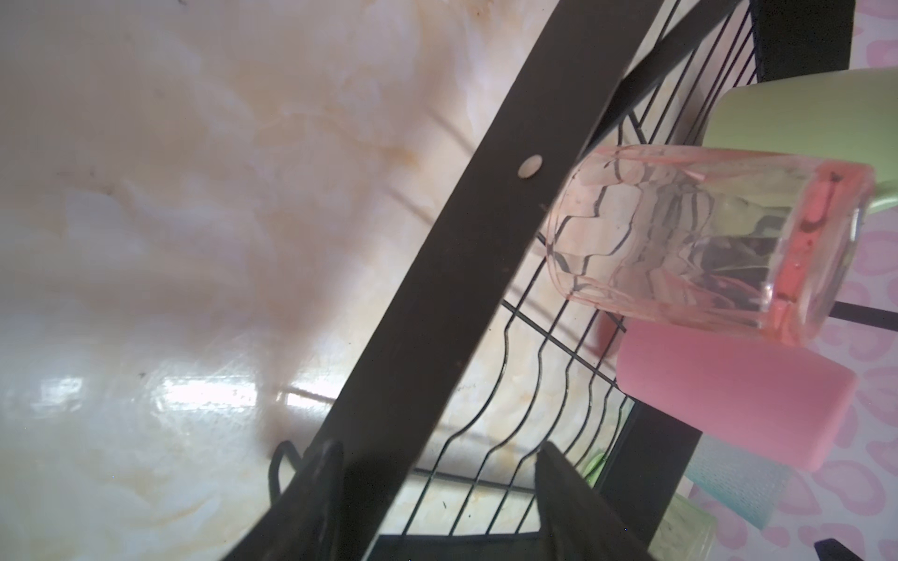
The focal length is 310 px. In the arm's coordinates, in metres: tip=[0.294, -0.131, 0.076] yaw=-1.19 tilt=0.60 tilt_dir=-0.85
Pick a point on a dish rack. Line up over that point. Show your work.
Dish rack: pixel (684, 49)
Spot straight below the gripper: (354, 360)
Error right in the picture ≈ 0.070 m
Error up in the picture ≈ 0.109 m
Picture right, in the arm's axes = (cos(yaw), sin(yaw)) = (cos(-1.19), sin(-1.19)) = (0.372, -0.928)
Picture up, in the arm's axes = (-sin(yaw), cos(yaw)) = (0.928, 0.372)
Move = error right × picture right + error up × picture up = 0.070 × (0.372, -0.928) + 0.109 × (0.928, 0.372) = (0.127, -0.024) m
Target = tip + move = (0.294, -0.131) + (0.127, -0.024) = (0.421, -0.155) m
Length of the move = √(0.127² + (-0.024)²) = 0.129 m
Already lined up (within 0.02 m)? 0.129 ≥ 0.02, so no
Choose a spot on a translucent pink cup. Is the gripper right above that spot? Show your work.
Translucent pink cup: pixel (706, 238)
Spot straight below the gripper: (354, 360)
Error right in the picture ≈ 0.100 m
Error up in the picture ≈ 0.058 m
Picture right, in the arm's axes = (cos(yaw), sin(yaw)) = (cos(-1.19), sin(-1.19)) = (0.372, -0.928)
Picture up, in the arm's axes = (-sin(yaw), cos(yaw)) = (0.928, 0.372)
Move = error right × picture right + error up × picture up = 0.100 × (0.372, -0.928) + 0.058 × (0.928, 0.372) = (0.091, -0.071) m
Target = tip + move = (0.294, -0.131) + (0.091, -0.071) = (0.385, -0.202) m
Length of the move = √(0.091² + (-0.071)²) = 0.115 m
Lined up (within 0.02 m)? 0.115 ≥ 0.02, so no
